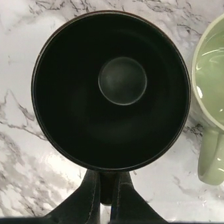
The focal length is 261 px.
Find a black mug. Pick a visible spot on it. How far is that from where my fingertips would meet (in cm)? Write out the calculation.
Where the fingertips would meet: at (111, 173), depth ~ 14.9 cm
Black mug: at (110, 91), depth ~ 14.1 cm
Forward = object depth - fingertip depth = 14.1 - 14.9 = -0.8 cm
Right of the fingertips ~ 0.0 cm
Down from the fingertips ~ -4.6 cm
Distance = sqrt(forward**2 + right**2 + down**2) = sqrt((-0.8)**2 + 0.0**2 + (-4.6)**2) = 4.7 cm
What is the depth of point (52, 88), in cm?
11.4
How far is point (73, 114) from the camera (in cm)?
12.7
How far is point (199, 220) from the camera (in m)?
0.26
